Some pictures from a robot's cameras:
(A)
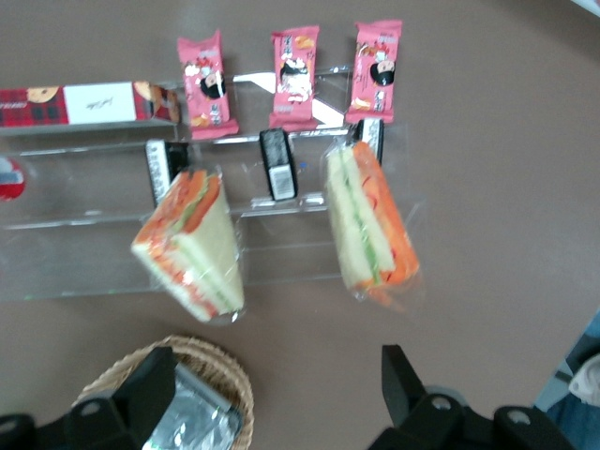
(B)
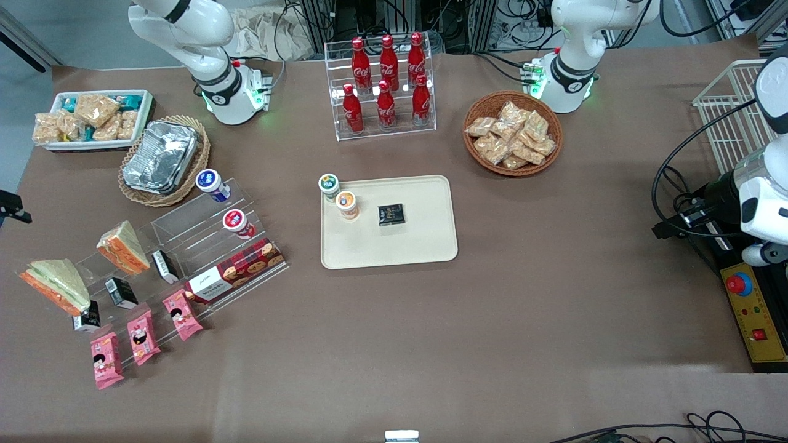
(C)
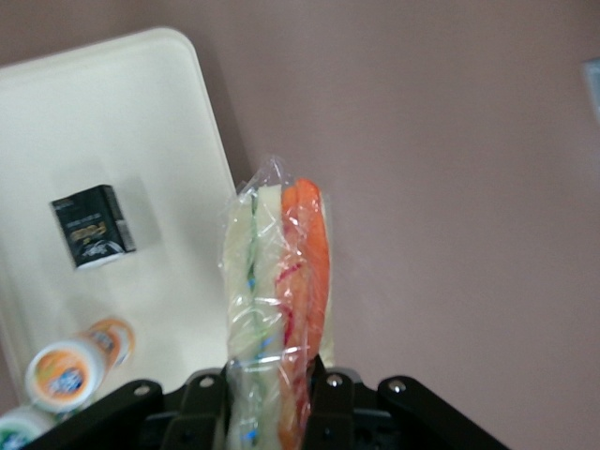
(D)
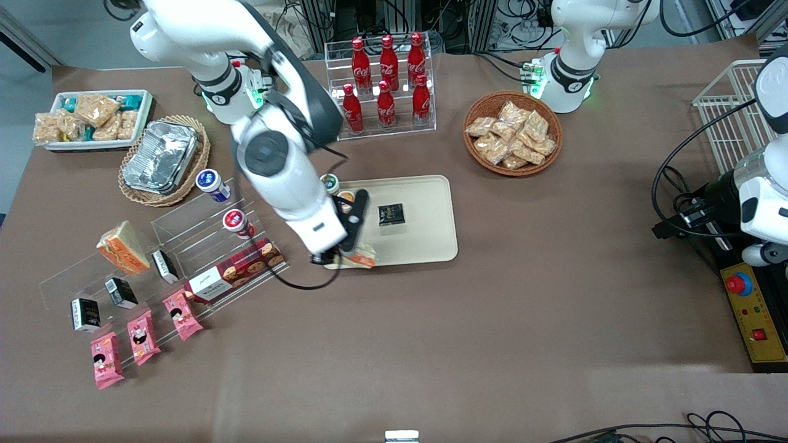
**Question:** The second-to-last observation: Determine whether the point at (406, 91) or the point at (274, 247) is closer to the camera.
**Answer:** the point at (274, 247)

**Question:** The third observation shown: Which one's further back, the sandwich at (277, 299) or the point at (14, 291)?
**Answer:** the point at (14, 291)

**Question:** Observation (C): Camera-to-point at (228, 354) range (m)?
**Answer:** 0.129 m

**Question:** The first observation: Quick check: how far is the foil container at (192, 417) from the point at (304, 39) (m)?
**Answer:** 0.498 m

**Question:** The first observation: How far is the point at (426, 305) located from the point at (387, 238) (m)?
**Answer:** 0.297 m

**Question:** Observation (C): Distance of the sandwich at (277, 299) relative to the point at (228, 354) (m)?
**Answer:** 0.027 m

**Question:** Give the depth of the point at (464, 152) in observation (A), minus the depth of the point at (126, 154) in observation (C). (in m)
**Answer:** 0.126 m

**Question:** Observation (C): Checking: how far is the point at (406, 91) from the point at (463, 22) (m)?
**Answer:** 0.102 m

